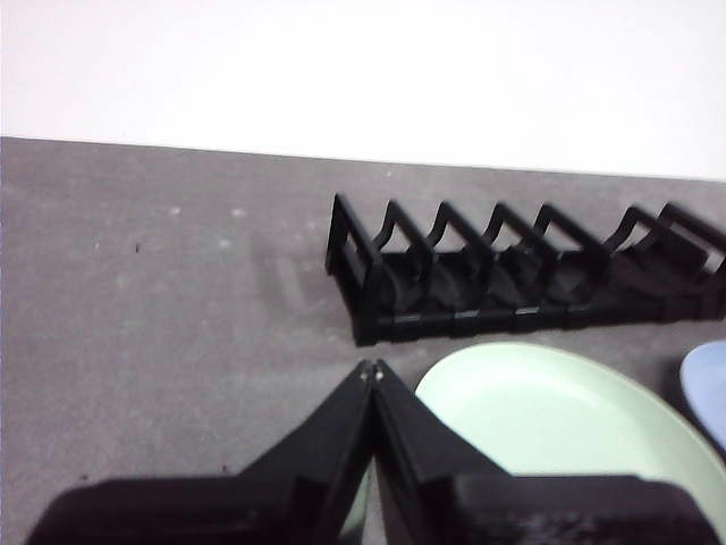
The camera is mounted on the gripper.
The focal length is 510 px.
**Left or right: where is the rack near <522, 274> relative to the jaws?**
That's right.

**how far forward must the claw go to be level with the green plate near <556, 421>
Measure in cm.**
Estimated 19.0 centimeters.

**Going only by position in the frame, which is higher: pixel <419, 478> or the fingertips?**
In the frame, the fingertips appear higher than pixel <419, 478>.

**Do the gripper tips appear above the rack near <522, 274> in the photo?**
No.

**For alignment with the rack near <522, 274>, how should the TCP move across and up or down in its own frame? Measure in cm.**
The in-plane displacement from the gripper axis to the rack near <522, 274> amounts to 14.5 centimeters right and 10.2 centimeters down.

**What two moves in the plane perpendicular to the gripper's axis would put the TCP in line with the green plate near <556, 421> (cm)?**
It's 13.0 centimeters right and 15.4 centimeters down in the gripper's frame.

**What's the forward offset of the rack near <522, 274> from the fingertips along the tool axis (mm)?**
Around 348 millimeters forward.

